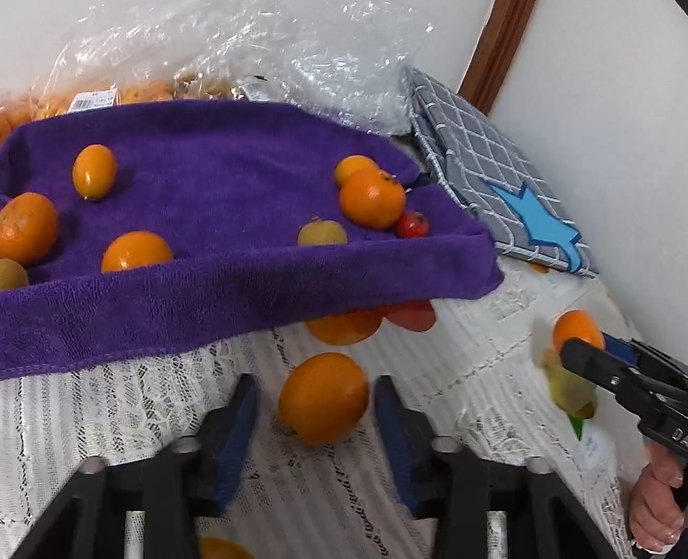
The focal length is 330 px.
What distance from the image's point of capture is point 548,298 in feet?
0.832

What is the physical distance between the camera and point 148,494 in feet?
0.162

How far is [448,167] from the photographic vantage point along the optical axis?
0.310m

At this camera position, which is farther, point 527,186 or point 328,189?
point 527,186

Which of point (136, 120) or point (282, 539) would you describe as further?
point (136, 120)

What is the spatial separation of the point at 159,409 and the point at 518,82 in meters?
0.732

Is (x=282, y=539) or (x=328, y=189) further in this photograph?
(x=328, y=189)

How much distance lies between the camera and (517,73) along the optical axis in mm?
489

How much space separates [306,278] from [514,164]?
0.410 metres

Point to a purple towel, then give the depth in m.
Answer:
[193,304], 0.113 m

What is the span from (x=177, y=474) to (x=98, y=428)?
6.1cm

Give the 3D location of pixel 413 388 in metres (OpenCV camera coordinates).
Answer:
(0.034, 0.052, 0.148)

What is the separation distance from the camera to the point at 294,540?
0.280 feet

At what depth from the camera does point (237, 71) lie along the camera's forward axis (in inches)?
10.85

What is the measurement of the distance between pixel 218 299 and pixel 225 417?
1.91 inches

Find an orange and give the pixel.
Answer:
(324, 399)

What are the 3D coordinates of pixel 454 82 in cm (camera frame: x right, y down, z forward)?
(23.7, -41.2, 56.1)

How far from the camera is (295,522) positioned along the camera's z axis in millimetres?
91

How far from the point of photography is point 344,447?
118 millimetres
